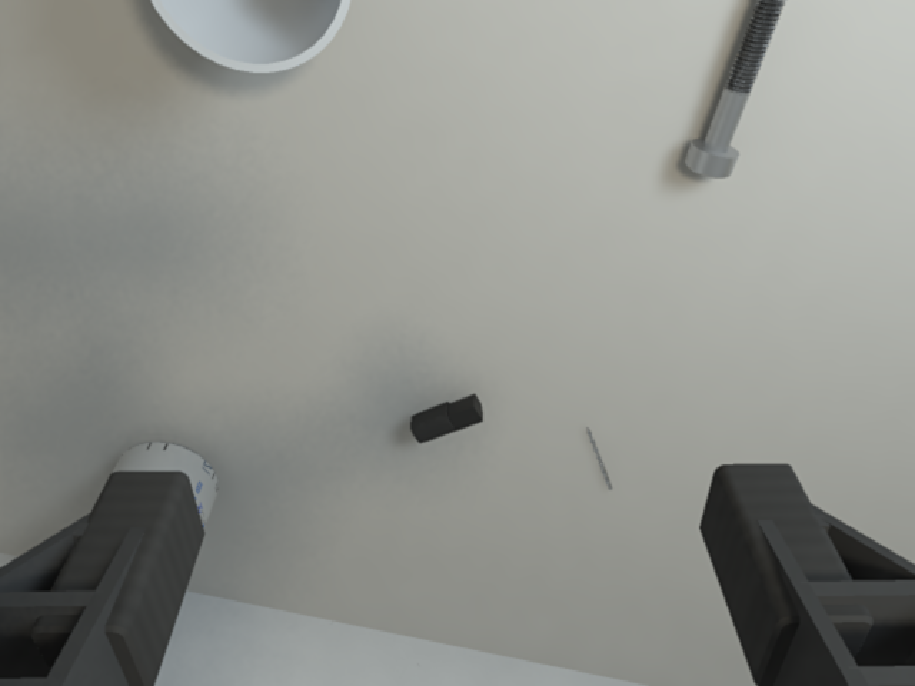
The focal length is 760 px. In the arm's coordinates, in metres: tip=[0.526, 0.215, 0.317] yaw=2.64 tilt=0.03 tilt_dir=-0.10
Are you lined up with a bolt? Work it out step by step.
Bolt: at (734, 96)
Spot straight below the gripper: (467, 23)
Error right in the image ≈ 0.120 m
Error up in the image ≈ -0.027 m
Image right, in the arm's axes = (cos(yaw), sin(yaw)) = (cos(2.64), sin(2.64)) = (-0.877, 0.481)
Image up, in the arm's axes = (-sin(yaw), cos(yaw)) = (-0.481, -0.877)
Move = error right × image right + error up × image up = 0.120 × (-0.877, 0.481) + (-0.027) × (-0.481, -0.877) = (-0.092, 0.081) m
Target = tip + move = (0.526, 0.215) + (-0.092, 0.081) = (0.434, 0.296) m
Length of the move = √((-0.092)² + 0.081²) = 0.123 m
Lined up (within 0.02 m)? 0.123 ≥ 0.02, so no
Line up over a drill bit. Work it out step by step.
Drill bit: at (599, 459)
Spot straight below the gripper: (467, 23)
Error right in the image ≈ 0.086 m
Error up in the image ≈ -0.265 m
Image right, in the arm's axes = (cos(yaw), sin(yaw)) = (cos(2.64), sin(2.64)) = (-0.877, 0.481)
Image up, in the arm's axes = (-sin(yaw), cos(yaw)) = (-0.481, -0.877)
Move = error right × image right + error up × image up = 0.086 × (-0.877, 0.481) + (-0.265) × (-0.481, -0.877) = (0.052, 0.274) m
Target = tip + move = (0.526, 0.215) + (0.052, 0.274) = (0.578, 0.489) m
Length of the move = √(0.052² + 0.274²) = 0.279 m
Lined up to begin with (within 0.02 m)? 0.279 ≥ 0.02, so no
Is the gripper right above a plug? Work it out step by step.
Plug: at (446, 419)
Spot straight below the gripper: (467, 23)
Error right in the image ≈ -0.011 m
Error up in the image ≈ -0.218 m
Image right, in the arm's axes = (cos(yaw), sin(yaw)) = (cos(2.64), sin(2.64)) = (-0.877, 0.481)
Image up, in the arm's axes = (-sin(yaw), cos(yaw)) = (-0.481, -0.877)
Move = error right × image right + error up × image up = -0.011 × (-0.877, 0.481) + (-0.218) × (-0.481, -0.877) = (0.115, 0.186) m
Target = tip + move = (0.526, 0.215) + (0.115, 0.186) = (0.641, 0.401) m
Length of the move = √(0.115² + 0.186²) = 0.219 m
Lined up (within 0.02 m)? 0.219 ≥ 0.02, so no
